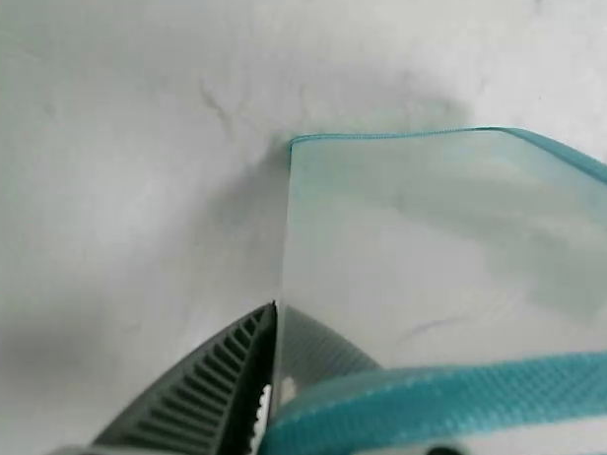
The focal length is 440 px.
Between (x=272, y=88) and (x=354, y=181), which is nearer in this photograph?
(x=354, y=181)

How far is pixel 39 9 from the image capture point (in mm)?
248

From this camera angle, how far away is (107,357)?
10.55 inches

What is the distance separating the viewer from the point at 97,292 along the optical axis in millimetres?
264

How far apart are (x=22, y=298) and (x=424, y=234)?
23.2 cm

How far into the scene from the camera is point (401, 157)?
201 mm

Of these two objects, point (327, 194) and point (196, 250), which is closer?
point (327, 194)

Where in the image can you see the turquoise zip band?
[458, 402]

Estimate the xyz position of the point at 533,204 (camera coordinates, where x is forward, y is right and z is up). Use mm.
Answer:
(198, 102, 10)

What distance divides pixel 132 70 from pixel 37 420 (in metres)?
0.218

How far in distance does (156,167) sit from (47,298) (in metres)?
0.101

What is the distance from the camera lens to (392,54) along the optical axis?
25.6cm

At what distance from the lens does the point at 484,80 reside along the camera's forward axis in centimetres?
25.9

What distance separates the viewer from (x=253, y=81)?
255mm

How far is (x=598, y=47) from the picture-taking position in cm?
25.9

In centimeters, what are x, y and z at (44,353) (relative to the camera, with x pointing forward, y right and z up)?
(26.7, -15.5, -7.5)

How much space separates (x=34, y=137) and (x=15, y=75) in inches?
1.42
